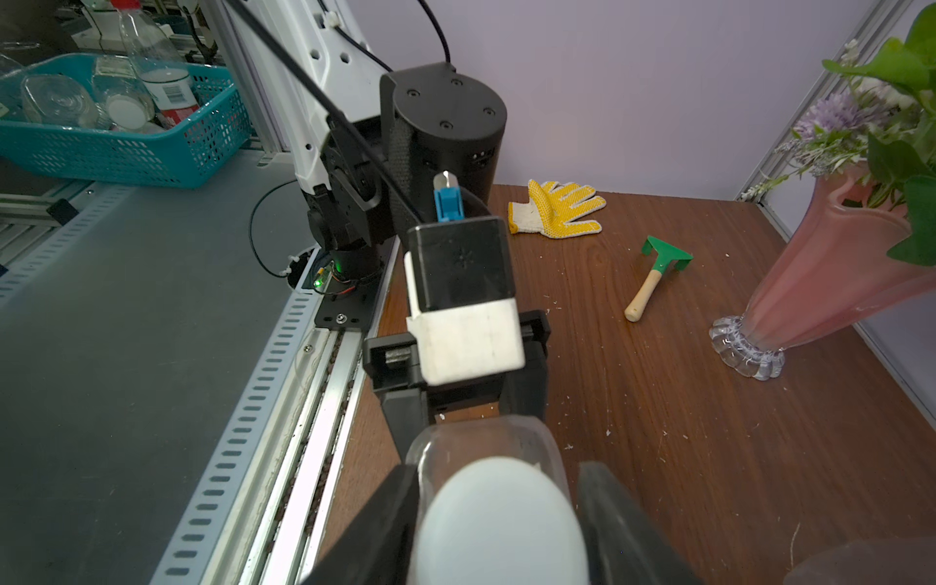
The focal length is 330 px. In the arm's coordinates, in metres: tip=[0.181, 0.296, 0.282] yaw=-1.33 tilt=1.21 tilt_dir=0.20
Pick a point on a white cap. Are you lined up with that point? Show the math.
White cap: pixel (498, 533)
Spot straight below the gripper: (486, 482)
Error right in the picture ~ 0.001 m
Error up in the picture ~ -0.015 m
Picture right, in the arm's axes = (cos(yaw), sin(yaw)) = (cos(-1.33), sin(-1.33)) = (0.238, -0.971)
Picture up, in the arm's axes = (-sin(yaw), cos(yaw)) = (0.971, 0.238)
Move = error right * picture right + error up * picture up = 0.001 * (0.238, -0.971) + (-0.015) * (0.971, 0.238) = (-0.014, -0.005) m
New position = tip + move = (0.181, 0.296) + (-0.014, -0.005) = (0.167, 0.291) m
Length of the move = sqrt((-0.014)**2 + (-0.005)**2) = 0.015 m
Lined up (within 0.02 m)? 0.015 < 0.02, so yes
